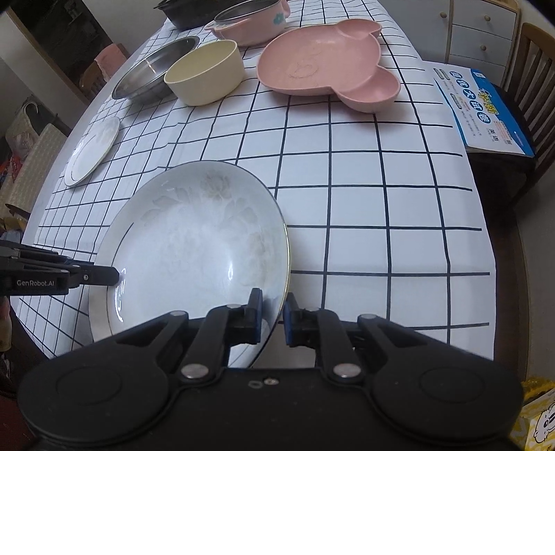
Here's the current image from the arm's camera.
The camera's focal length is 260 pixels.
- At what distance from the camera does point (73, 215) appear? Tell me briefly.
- About 31.8 centimeters.
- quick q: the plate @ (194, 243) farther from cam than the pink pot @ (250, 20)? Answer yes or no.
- no
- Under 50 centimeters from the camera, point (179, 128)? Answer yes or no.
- yes
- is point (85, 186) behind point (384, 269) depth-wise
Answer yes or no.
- yes
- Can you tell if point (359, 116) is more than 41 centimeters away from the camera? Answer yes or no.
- no
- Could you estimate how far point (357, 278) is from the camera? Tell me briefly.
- Looks like 17.4 centimeters.
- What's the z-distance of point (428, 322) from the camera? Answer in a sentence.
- Point (428, 322) sits about 14.6 centimeters away.
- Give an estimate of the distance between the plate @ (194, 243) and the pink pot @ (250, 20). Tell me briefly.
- Straight line: 35.6 centimeters.
